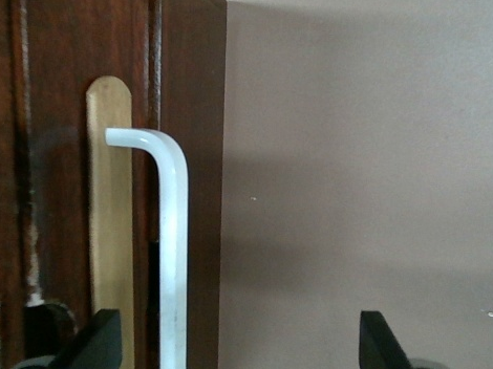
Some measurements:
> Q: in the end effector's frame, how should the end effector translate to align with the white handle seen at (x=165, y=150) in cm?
left by 2.8 centimeters; up by 7.3 centimeters
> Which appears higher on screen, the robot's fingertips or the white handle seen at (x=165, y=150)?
the white handle seen at (x=165, y=150)
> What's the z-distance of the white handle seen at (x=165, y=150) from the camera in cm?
15.7 centimeters
